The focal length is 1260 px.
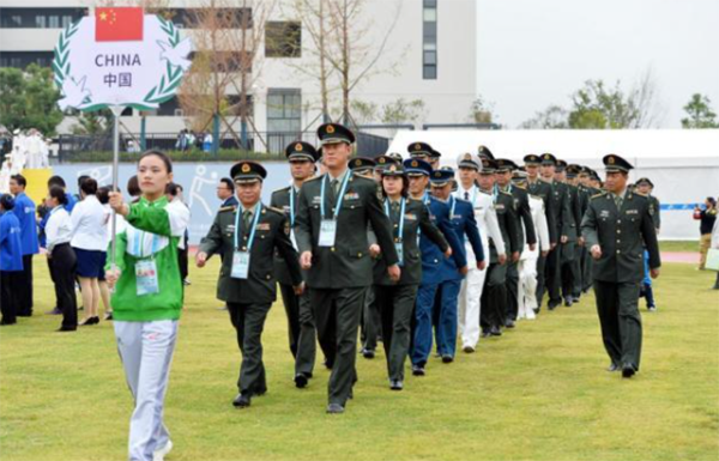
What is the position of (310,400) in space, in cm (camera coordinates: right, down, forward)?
(-41, 143, 1063)

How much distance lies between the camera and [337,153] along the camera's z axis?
10133 millimetres

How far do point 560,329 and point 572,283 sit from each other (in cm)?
433

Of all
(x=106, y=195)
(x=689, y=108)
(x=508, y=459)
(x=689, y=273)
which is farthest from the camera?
(x=689, y=108)

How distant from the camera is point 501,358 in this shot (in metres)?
13.5

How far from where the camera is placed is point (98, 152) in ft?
141

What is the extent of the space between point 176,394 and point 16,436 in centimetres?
208

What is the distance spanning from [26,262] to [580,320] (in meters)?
7.90

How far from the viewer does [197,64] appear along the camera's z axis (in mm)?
54344

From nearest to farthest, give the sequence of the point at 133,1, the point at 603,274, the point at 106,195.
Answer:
the point at 603,274, the point at 106,195, the point at 133,1

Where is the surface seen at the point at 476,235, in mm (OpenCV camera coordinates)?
(1264, 52, 13648)

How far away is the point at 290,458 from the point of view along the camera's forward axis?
27.2 ft

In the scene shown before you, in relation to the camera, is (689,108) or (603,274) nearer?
(603,274)

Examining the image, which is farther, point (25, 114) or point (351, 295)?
point (25, 114)

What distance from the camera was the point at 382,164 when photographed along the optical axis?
13.0 metres

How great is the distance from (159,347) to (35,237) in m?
10.7

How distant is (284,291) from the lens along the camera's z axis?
11.9m

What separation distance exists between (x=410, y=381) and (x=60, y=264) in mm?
6373

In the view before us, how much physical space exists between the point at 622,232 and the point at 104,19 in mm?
6978

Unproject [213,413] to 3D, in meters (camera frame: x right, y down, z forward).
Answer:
(-1.16, 1.45, 10.01)

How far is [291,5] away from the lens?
175 feet

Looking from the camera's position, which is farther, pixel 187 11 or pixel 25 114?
pixel 25 114

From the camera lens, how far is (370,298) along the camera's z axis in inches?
491
